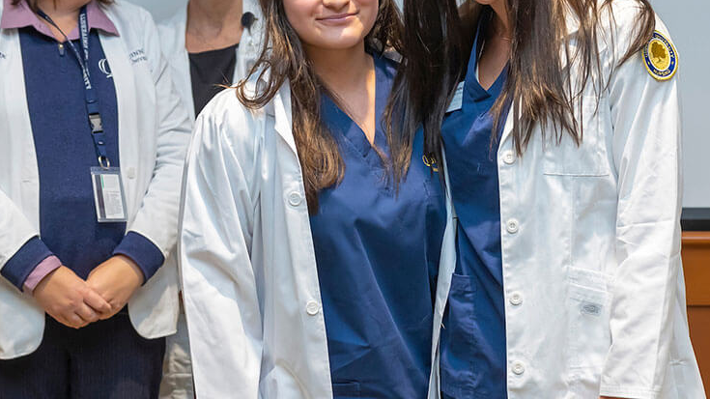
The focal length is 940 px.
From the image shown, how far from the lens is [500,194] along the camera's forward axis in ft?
4.91

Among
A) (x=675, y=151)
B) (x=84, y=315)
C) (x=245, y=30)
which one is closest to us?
(x=675, y=151)

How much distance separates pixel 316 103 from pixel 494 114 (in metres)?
0.30

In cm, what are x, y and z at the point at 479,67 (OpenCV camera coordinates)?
(22, -23, 164)

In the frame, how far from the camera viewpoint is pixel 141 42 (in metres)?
2.15

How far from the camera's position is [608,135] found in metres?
1.48

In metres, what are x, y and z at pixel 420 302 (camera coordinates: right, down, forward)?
(0.11, 0.17, 1.58)

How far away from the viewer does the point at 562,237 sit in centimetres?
148

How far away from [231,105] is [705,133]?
149cm

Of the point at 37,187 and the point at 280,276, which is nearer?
the point at 280,276

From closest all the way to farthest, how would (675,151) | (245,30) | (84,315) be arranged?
(675,151) < (84,315) < (245,30)

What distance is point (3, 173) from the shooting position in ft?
6.54

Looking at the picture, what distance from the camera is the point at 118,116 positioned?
2053 millimetres

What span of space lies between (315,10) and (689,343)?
32.5 inches

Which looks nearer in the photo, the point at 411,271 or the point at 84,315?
the point at 411,271

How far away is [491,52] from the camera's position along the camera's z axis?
163cm

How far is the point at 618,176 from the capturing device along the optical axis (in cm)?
148

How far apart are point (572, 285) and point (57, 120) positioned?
1.14 m

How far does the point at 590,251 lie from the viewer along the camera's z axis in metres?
1.48

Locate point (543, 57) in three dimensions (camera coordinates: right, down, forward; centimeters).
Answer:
(30, -23, 148)

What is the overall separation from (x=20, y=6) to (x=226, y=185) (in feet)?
2.71

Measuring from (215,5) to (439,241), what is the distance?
1023mm
